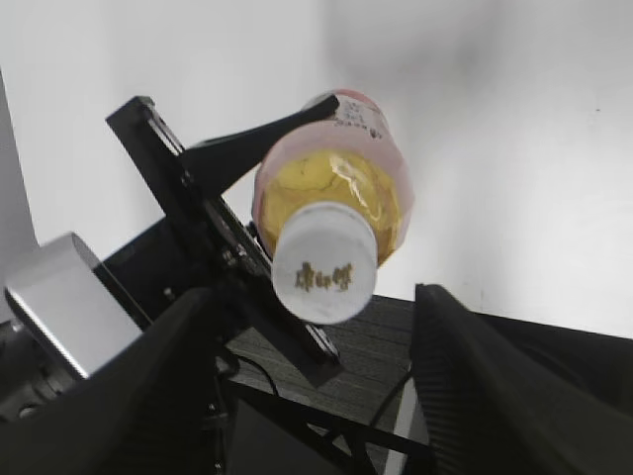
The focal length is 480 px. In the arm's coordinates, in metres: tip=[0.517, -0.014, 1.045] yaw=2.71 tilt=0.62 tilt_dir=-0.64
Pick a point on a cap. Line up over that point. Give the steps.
Cap: pixel (325, 263)
Spot straight below the gripper: (335, 305)
Error right in the image ≈ -0.004 m
Error up in the image ≈ 0.010 m
Image right, in the arm's axes = (cos(yaw), sin(yaw)) = (cos(2.71), sin(2.71)) = (-0.908, 0.418)
Image up, in the arm's axes = (-sin(yaw), cos(yaw)) = (-0.418, -0.908)
Move = error right * image right + error up * image up = -0.004 * (-0.908, 0.418) + 0.010 * (-0.418, -0.908) = (-0.001, -0.011) m
Goal = tip + move = (0.517, -0.014) + (-0.001, -0.011) = (0.516, -0.025) m
Length of the move = sqrt((-0.001)^2 + (-0.011)^2) = 0.011 m
Lined up already (within 0.02 m)? 0.011 < 0.02, so yes
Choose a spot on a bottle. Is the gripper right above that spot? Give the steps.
Bottle: pixel (337, 193)
Spot straight below the gripper: (335, 305)
Error right in the image ≈ -0.015 m
Error up in the image ≈ 0.023 m
Image right, in the arm's axes = (cos(yaw), sin(yaw)) = (cos(2.71), sin(2.71)) = (-0.908, 0.418)
Image up, in the arm's axes = (-sin(yaw), cos(yaw)) = (-0.418, -0.908)
Move = error right * image right + error up * image up = -0.015 * (-0.908, 0.418) + 0.023 * (-0.418, -0.908) = (0.004, -0.027) m
Goal = tip + move = (0.517, -0.014) + (0.004, -0.027) = (0.521, -0.041) m
Length of the move = sqrt(0.004^2 + (-0.027)^2) = 0.027 m
Lined up (within 0.02 m)? 0.027 >= 0.02, so no
